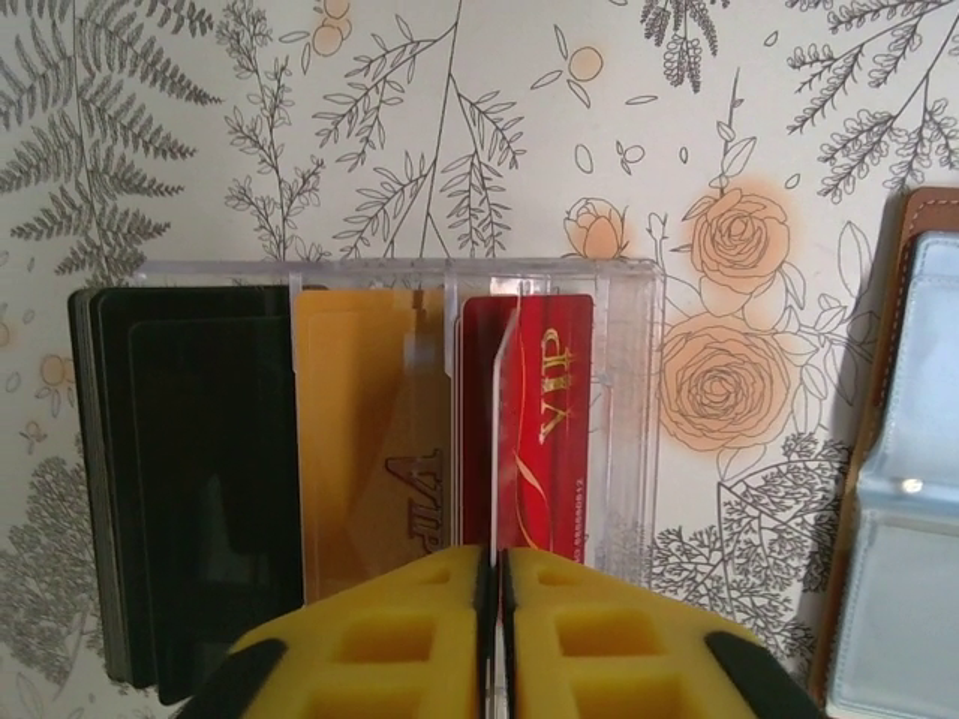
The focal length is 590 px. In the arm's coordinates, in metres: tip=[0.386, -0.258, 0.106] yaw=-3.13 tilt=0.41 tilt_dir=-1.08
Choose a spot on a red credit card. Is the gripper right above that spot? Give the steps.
Red credit card: at (541, 457)
Spot straight below the gripper: (535, 477)
Offset right in the image ≈ 0.001 m
Offset up in the image ≈ 0.003 m
Image right, in the arm's axes = (cos(yaw), sin(yaw)) = (cos(-3.13), sin(-3.13)) = (-1.000, -0.012)
Image up, in the arm's axes = (-sin(yaw), cos(yaw)) = (0.012, -1.000)
Move = offset right × image right + offset up × image up = 0.001 × (-1.000, -0.012) + 0.003 × (0.012, -1.000) = (-0.001, -0.003) m
New position = tip + move = (0.386, -0.258) + (-0.001, -0.003) = (0.385, -0.261) m
Length of the move = √((-0.001)² + (-0.003)²) = 0.003 m
Lined up (within 0.02 m)? 0.003 < 0.02, so yes
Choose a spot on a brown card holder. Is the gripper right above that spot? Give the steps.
Brown card holder: at (931, 205)
Spot straight below the gripper: (535, 477)
Offset right in the image ≈ 0.100 m
Offset up in the image ≈ 0.066 m
Image right, in the arm's axes = (cos(yaw), sin(yaw)) = (cos(-3.13), sin(-3.13)) = (-1.000, -0.012)
Image up, in the arm's axes = (-sin(yaw), cos(yaw)) = (0.012, -1.000)
Move = offset right × image right + offset up × image up = 0.100 × (-1.000, -0.012) + 0.066 × (0.012, -1.000) = (-0.099, -0.067) m
New position = tip + move = (0.386, -0.258) + (-0.099, -0.067) = (0.287, -0.325) m
Length of the move = √((-0.099)² + (-0.067)²) = 0.120 m
Lined up (within 0.02 m)? 0.120 ≥ 0.02, so no
